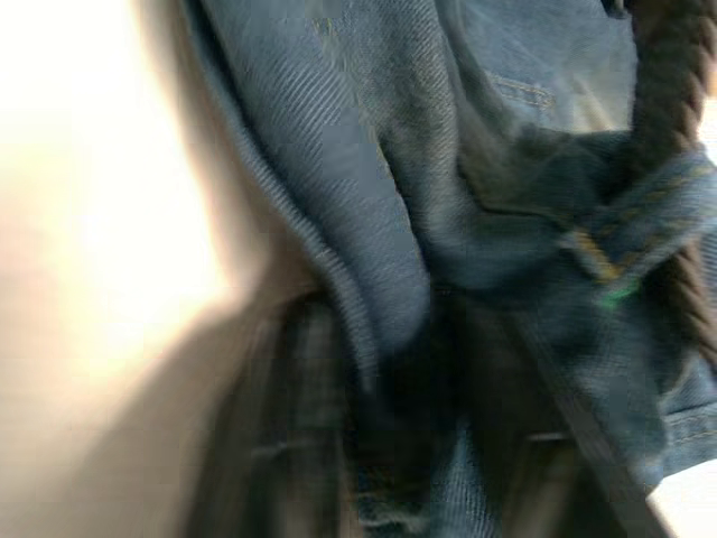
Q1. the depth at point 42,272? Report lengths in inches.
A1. Approx. 2.8 inches

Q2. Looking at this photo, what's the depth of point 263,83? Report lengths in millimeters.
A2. Approx. 74 millimeters

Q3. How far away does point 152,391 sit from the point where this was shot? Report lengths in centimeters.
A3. Approx. 7.6 centimeters

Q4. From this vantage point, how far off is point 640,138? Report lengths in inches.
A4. Approx. 3.5 inches

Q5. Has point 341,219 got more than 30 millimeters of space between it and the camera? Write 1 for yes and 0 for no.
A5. 1

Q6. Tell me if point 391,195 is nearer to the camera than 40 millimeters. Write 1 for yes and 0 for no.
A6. 0

